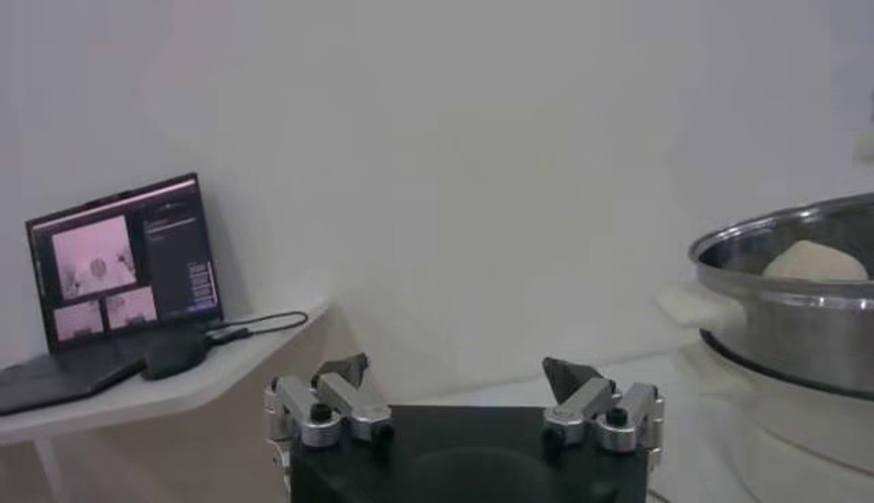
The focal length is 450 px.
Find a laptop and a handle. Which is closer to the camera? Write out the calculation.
Laptop: at (119, 250), depth: about 77.4 cm
Handle: at (699, 308), depth: about 34.9 cm
Comparison: 34.9 < 77.4
Closer to the camera: handle
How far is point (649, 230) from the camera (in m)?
0.676
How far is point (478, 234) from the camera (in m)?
0.714
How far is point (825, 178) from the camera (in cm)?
62.7
